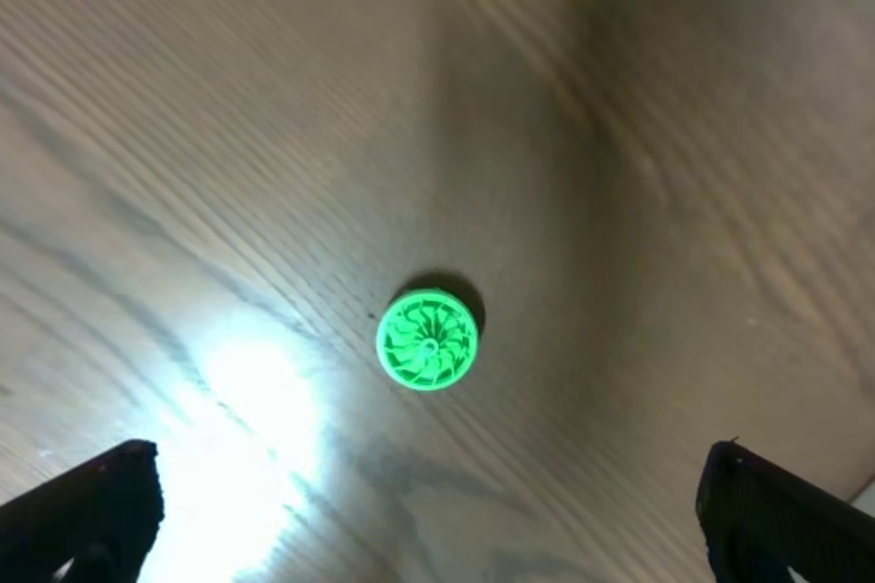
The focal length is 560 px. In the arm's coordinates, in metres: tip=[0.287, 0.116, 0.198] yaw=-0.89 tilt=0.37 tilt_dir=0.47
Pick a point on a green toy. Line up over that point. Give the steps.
Green toy: at (427, 336)
Where the gripper would land: (389, 306)
Gap right in the picture ≈ 0.019 m
Gap up in the picture ≈ -0.014 m
Picture right, in the arm's axes = (cos(yaw), sin(yaw)) = (cos(-0.89), sin(-0.89)) = (0.629, -0.777)
Picture up, in the arm's axes = (-sin(yaw), cos(yaw)) = (0.777, 0.629)
Move = gap right × picture right + gap up × picture up = 0.019 × (0.629, -0.777) + (-0.014) × (0.777, 0.629) = (0.001, -0.024) m
Target = tip + move = (0.287, 0.116) + (0.001, -0.024) = (0.288, 0.092) m
Length of the move = √(0.001² + (-0.024)²) = 0.024 m
Already lined up (within 0.02 m)? 0.024 ≥ 0.02, so no
